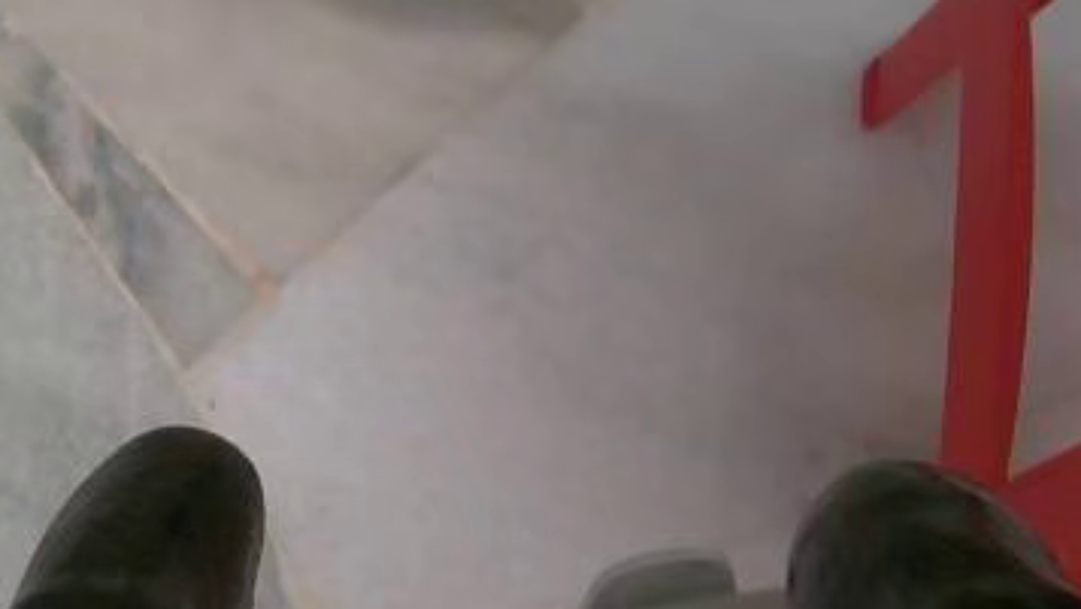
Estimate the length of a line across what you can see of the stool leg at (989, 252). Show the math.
Real span ≈ 3.2 cm
Opposite edges: (956, 251), (1032, 255)
Span in pixels = √((1032 − 956)² + (255 − 251)²) = 76 px
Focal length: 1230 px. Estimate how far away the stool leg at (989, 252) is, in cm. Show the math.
Distance = focal length × real span / span in pixels = 1230 × 3.2 / 76 = 51.8 cm
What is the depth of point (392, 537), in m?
0.58
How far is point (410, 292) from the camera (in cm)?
60.6
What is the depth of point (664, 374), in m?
0.60
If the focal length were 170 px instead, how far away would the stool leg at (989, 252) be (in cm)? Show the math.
Distance = focal length × real span / span in pixels = 170 × 3.2 / 76 = 7.2 cm
